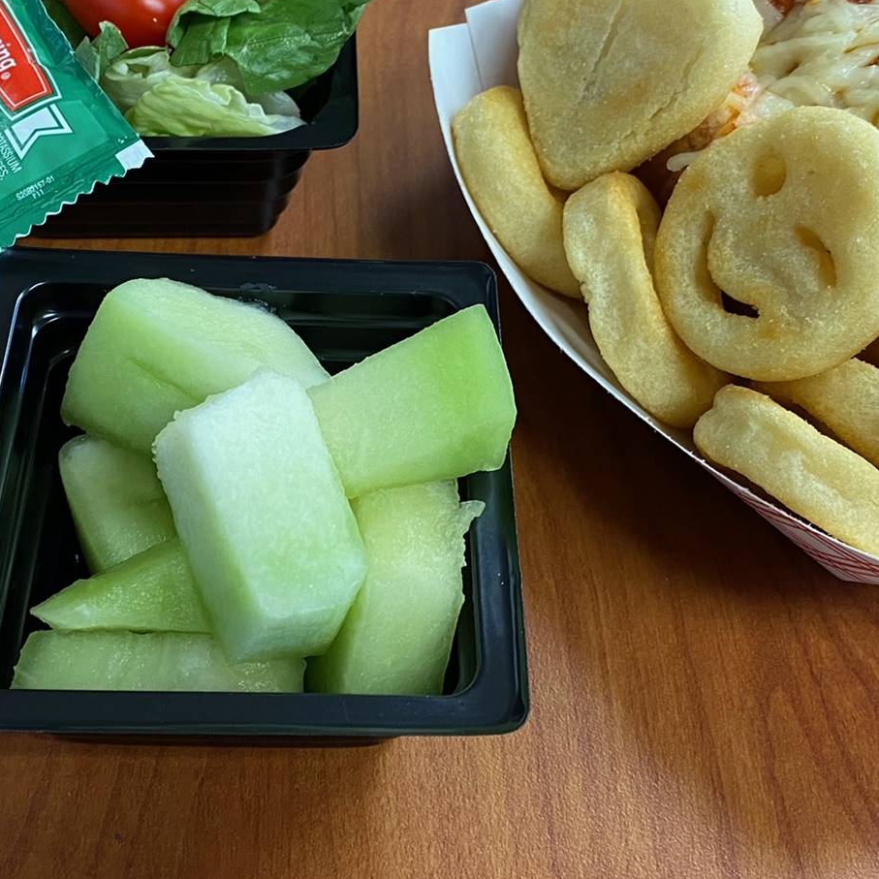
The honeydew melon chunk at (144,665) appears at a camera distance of nineteen centimetres.
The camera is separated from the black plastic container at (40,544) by twenty-two centimetres.
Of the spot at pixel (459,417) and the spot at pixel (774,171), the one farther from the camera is the spot at pixel (774,171).
